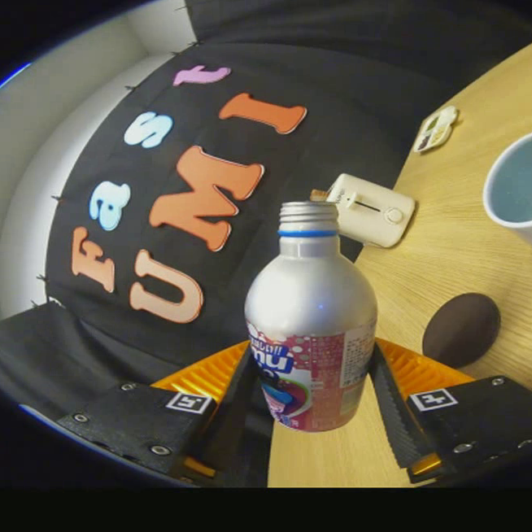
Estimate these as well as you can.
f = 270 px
Prompt: Where would you grab the dark round coaster at <460, 328>, its right or left side, to pull it out toward the nearest side edge of the image?
A) left
B) right
Response: B)

Prompt: Would a gripper nudging the dark round coaster at <460, 328> straight to the image's closest side edge push it left or right?
A) right
B) left
Response: A)

